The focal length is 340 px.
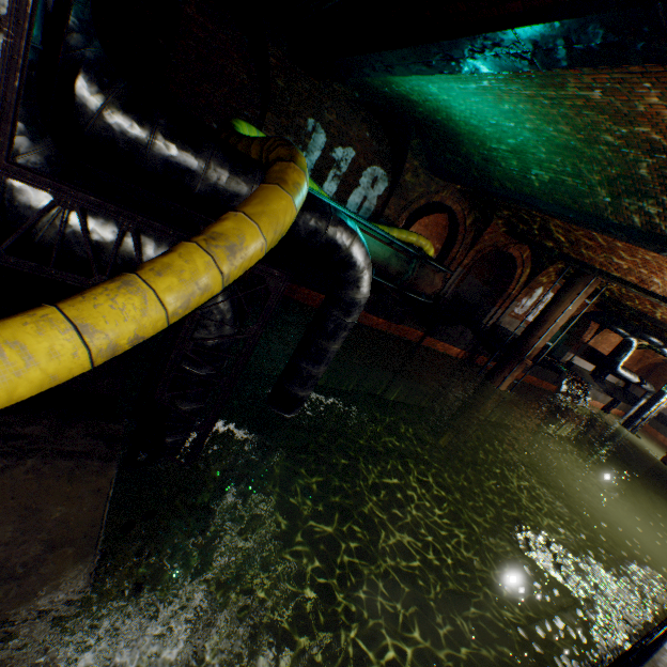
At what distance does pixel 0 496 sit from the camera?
178cm

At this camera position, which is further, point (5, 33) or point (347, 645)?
point (347, 645)

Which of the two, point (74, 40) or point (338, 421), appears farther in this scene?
point (338, 421)

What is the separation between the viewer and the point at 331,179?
1163 cm

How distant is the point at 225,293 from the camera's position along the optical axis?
3.27 metres

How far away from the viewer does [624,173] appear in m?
5.32

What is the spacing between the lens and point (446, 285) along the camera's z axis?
52.5ft

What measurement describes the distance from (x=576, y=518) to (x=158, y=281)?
22938 millimetres

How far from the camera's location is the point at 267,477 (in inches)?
390

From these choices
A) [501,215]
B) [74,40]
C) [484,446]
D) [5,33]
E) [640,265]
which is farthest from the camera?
[484,446]

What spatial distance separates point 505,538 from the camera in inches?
525

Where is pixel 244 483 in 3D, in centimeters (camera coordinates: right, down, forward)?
(-169, 283, 645)

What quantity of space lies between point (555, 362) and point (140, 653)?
88.6 feet

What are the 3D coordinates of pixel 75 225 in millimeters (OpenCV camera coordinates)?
(-1863, -783, 2482)

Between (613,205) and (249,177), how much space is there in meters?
6.50

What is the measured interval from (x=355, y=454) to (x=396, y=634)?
549cm

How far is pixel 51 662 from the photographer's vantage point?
156 cm

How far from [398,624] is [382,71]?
37.5 ft

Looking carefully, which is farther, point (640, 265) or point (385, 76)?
point (640, 265)

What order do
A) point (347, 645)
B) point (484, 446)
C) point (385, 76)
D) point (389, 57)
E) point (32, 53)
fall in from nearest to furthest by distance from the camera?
point (32, 53) < point (389, 57) < point (385, 76) < point (347, 645) < point (484, 446)

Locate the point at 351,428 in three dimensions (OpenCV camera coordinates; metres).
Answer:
(0.69, 3.75, 13.53)

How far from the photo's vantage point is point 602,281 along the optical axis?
13109mm

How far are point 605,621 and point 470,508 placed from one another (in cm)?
487
